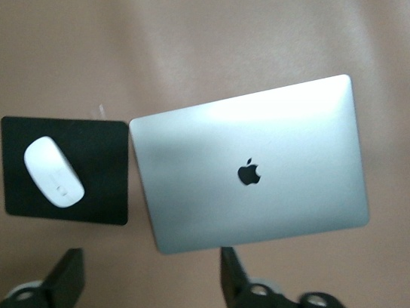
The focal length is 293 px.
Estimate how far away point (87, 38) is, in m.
0.420
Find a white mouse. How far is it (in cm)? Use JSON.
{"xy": [53, 183], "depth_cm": 43.4}
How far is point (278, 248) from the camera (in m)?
0.430
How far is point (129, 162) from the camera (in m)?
0.439
